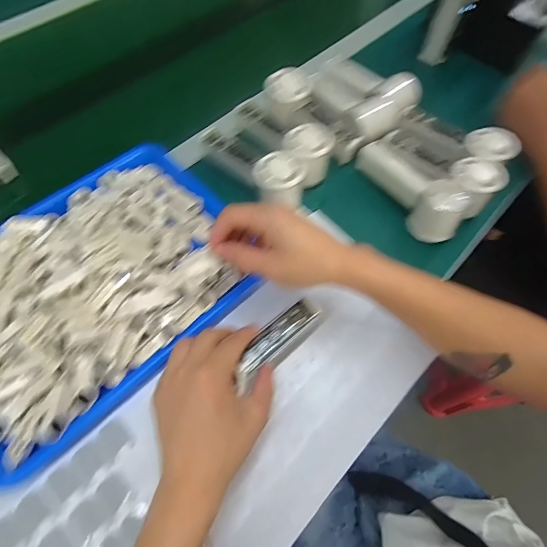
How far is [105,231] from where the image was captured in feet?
1.310

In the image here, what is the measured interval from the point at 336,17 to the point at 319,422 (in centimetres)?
137.8

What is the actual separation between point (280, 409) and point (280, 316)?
0.093 metres

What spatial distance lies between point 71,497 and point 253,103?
0.486 meters

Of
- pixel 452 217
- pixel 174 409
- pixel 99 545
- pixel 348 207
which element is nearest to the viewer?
pixel 174 409

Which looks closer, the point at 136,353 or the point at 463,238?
the point at 136,353

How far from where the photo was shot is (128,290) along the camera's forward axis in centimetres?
36.7

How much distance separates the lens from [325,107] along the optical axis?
1.627 feet

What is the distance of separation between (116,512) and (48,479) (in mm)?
70

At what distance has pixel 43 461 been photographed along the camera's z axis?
316mm

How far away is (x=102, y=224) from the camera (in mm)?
400

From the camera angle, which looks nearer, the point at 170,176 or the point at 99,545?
the point at 99,545

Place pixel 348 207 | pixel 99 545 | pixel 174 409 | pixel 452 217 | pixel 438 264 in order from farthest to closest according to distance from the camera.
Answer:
pixel 348 207
pixel 438 264
pixel 452 217
pixel 99 545
pixel 174 409

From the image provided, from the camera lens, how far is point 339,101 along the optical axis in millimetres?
513

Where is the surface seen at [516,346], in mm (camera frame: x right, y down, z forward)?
(205, 61, 293)

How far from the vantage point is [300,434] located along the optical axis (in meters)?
0.335

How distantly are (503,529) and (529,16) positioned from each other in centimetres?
71.4

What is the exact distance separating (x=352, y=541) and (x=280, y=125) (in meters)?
0.528

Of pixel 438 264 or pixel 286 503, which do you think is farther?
pixel 438 264

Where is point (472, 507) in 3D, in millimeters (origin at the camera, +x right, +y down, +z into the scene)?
(234, 275, 408)

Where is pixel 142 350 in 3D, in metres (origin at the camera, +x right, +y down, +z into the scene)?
(-0.131, 0.076, 0.346)

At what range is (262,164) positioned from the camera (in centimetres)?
42.0

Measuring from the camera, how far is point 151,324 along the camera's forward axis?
0.356 meters
